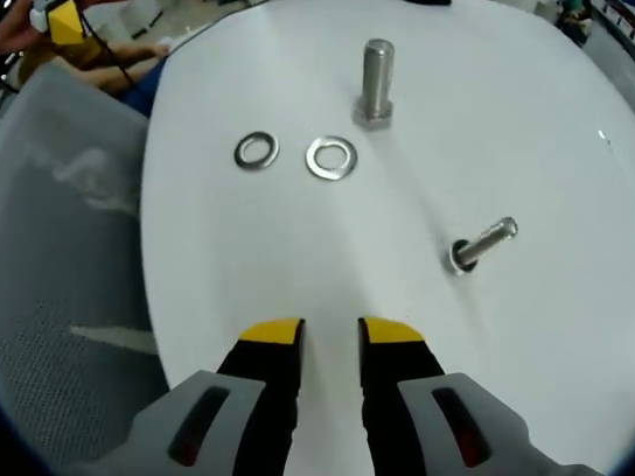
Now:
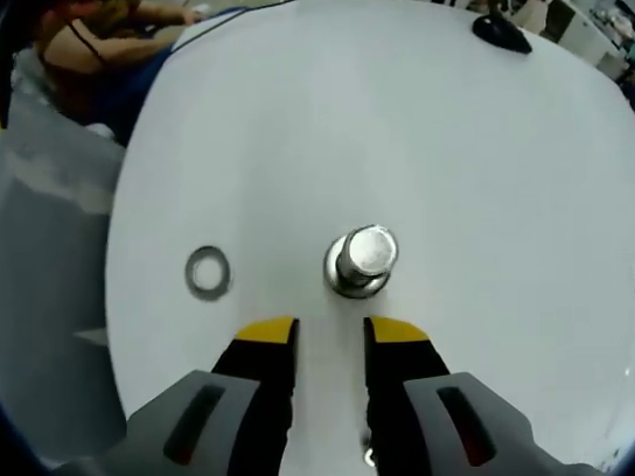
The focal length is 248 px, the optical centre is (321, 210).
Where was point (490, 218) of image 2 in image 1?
[449, 85]
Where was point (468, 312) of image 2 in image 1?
[462, 132]
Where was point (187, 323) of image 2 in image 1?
[242, 196]
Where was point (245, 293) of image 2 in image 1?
[294, 151]
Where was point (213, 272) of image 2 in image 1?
[261, 148]
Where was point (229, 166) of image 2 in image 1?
[256, 91]
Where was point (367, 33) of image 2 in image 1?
[326, 13]
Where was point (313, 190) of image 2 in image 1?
[324, 87]
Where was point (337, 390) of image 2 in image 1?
[396, 200]
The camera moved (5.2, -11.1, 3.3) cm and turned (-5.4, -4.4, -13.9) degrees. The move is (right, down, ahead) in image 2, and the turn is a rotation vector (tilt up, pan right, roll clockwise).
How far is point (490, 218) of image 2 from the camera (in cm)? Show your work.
In image 1: (449, 85)
Lens distortion: too large to triangulate
Estimated depth ≈ 14.2 cm
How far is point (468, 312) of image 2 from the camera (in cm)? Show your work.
In image 1: (462, 132)
Lens distortion: too large to triangulate
Estimated depth ≈ 12.4 cm
